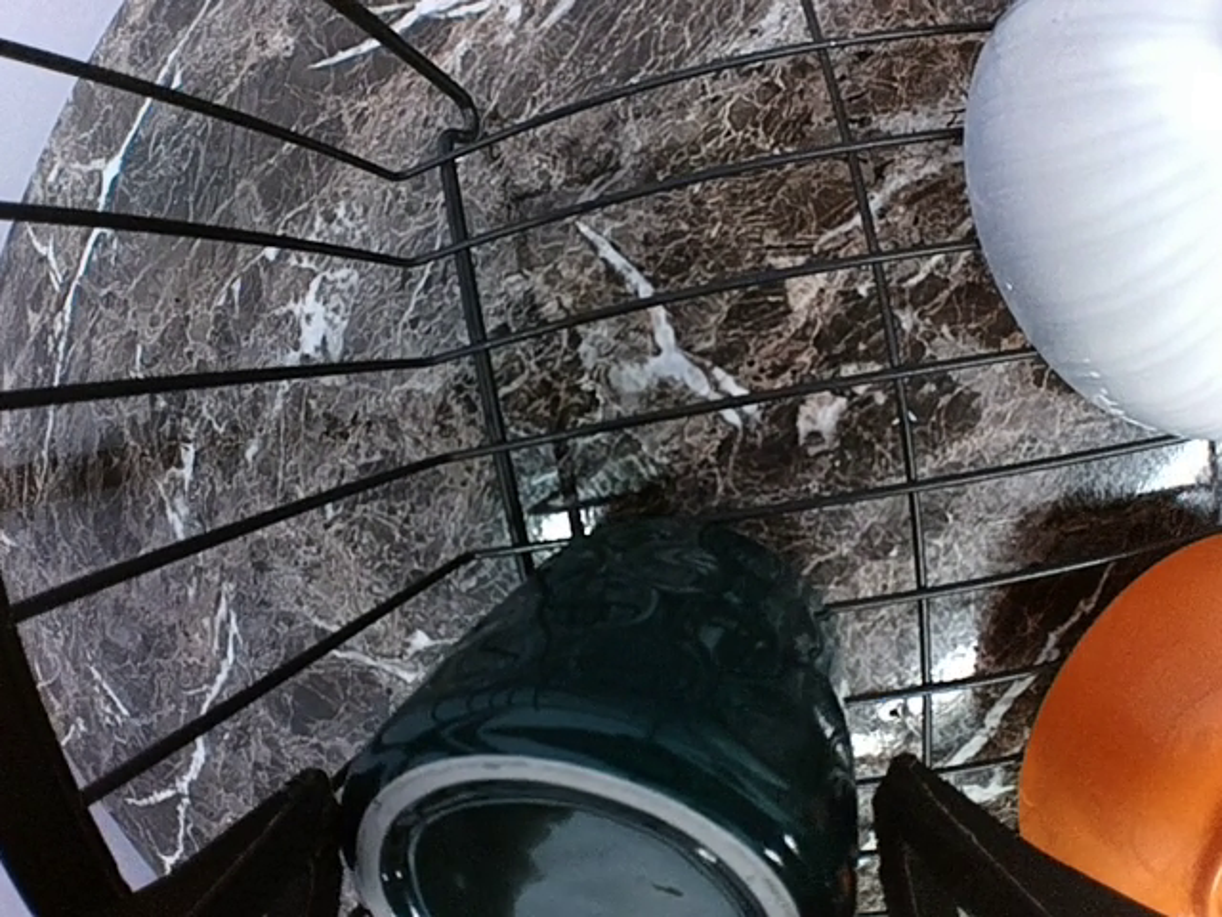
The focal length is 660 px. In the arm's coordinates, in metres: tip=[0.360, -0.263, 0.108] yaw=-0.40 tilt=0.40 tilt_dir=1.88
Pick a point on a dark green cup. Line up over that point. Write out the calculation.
Dark green cup: at (611, 726)
Spot straight below the gripper: (610, 808)
Error right in the picture ≈ 0.004 m
Error up in the picture ≈ 0.023 m
Picture right, in the arm's axes = (cos(yaw), sin(yaw)) = (cos(-0.40), sin(-0.40)) = (0.921, -0.389)
Picture up, in the arm's axes = (-sin(yaw), cos(yaw)) = (0.389, 0.921)
Move = error right × picture right + error up × picture up = 0.004 × (0.921, -0.389) + 0.023 × (0.389, 0.921) = (0.013, 0.020) m
Goal = tip + move = (0.360, -0.263) + (0.013, 0.020) = (0.373, -0.243) m
Length of the move = √(0.013² + 0.020²) = 0.024 m
Lined up before the move (within 0.02 m)? 0.024 ≥ 0.02, so no
